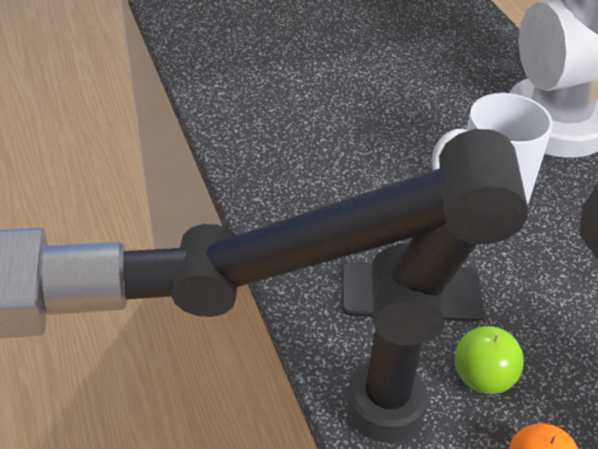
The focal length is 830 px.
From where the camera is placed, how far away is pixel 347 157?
103.4 centimetres

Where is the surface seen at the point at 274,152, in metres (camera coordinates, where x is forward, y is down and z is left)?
(1.036, -0.089, 0.031)

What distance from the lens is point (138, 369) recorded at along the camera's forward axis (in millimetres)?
1654

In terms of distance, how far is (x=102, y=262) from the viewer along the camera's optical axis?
679mm

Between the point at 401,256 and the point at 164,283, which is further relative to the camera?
the point at 164,283

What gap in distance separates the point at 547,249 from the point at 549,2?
28.9 cm

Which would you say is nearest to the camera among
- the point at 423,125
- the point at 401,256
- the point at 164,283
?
the point at 401,256

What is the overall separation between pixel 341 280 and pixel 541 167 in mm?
322

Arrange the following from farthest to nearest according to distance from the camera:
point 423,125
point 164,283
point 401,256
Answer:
point 423,125 > point 164,283 > point 401,256

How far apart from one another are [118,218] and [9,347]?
409 millimetres

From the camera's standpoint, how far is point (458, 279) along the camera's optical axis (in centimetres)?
88.7

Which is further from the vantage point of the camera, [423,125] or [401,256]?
[423,125]

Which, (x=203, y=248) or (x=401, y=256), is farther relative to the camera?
(x=203, y=248)

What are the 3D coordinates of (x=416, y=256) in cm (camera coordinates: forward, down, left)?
(61.2, 2.4, -8.6)

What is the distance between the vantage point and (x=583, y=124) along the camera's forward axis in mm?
1040

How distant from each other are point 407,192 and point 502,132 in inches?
17.30

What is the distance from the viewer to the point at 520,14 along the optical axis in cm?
265.0

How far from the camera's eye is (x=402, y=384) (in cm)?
71.5

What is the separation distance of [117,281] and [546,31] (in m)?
0.594

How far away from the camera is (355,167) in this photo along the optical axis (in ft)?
3.351

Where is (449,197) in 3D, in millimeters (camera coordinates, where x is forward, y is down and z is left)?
(552, -18, -100)

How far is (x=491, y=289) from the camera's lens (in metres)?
0.890

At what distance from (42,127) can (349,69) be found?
1.251m
